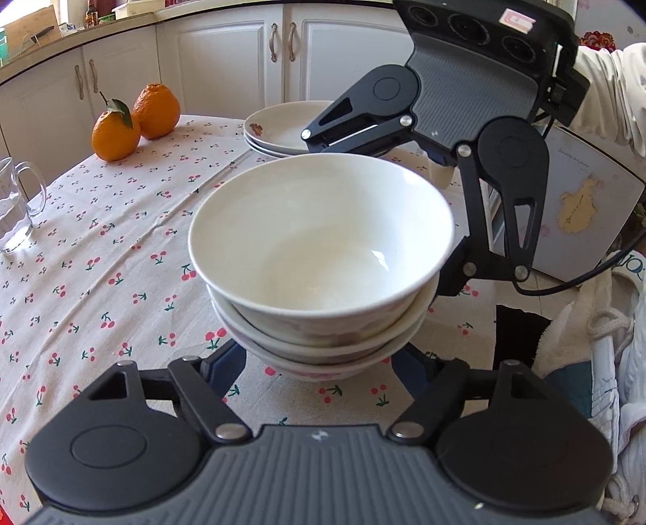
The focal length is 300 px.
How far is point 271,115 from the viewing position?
1.205 feet

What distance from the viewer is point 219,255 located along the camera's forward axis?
0.417ft

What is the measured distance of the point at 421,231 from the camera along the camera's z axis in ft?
0.433

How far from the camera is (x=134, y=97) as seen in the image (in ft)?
3.096

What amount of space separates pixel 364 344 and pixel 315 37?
1.004 metres

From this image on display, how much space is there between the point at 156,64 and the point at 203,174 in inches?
46.43

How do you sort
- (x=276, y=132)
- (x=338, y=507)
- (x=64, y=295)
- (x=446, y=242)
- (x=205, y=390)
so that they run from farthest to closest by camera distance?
(x=276, y=132)
(x=64, y=295)
(x=446, y=242)
(x=205, y=390)
(x=338, y=507)

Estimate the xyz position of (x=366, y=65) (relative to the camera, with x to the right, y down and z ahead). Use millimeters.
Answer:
(144, -639, 770)

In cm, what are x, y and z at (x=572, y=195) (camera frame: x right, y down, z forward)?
(87.4, -26.2, 74.5)

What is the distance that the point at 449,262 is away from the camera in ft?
0.480

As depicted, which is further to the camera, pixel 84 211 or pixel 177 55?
pixel 177 55

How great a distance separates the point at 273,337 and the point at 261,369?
7.9 cm

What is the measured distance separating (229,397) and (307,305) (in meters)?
0.075

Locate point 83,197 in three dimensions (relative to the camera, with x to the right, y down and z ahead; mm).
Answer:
(-305, -96, 291)

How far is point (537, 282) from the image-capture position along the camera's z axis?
100.1 centimetres

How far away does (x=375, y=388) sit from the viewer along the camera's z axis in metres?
0.166

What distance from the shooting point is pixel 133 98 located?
36.97 inches

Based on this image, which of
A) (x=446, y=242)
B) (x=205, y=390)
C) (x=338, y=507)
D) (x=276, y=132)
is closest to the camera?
(x=338, y=507)

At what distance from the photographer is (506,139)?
12.8 centimetres

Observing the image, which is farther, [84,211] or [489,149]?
[84,211]

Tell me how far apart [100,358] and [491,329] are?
0.279 m

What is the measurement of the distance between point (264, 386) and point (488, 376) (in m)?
0.122

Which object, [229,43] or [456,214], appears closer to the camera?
[456,214]
